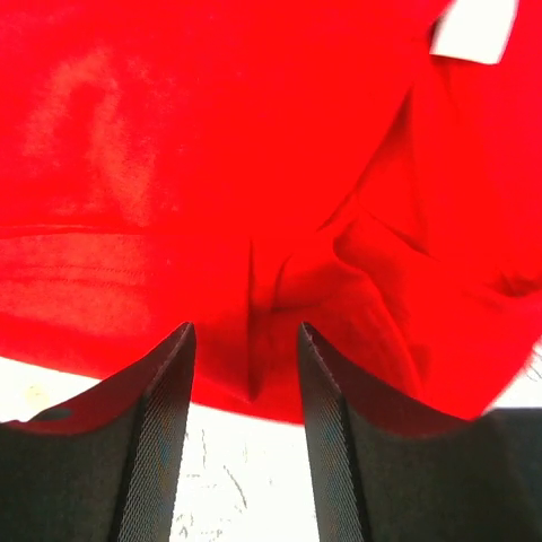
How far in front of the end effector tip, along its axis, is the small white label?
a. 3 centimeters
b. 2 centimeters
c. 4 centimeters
c. 4 centimeters
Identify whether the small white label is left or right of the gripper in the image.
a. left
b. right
b. right
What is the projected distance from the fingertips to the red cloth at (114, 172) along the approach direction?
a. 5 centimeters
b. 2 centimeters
a. 5 centimeters
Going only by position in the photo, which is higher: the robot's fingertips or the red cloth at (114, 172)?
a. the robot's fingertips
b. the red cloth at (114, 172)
b. the red cloth at (114, 172)
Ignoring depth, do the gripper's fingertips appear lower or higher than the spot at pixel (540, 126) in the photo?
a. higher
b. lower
b. lower
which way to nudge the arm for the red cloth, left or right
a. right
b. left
b. left
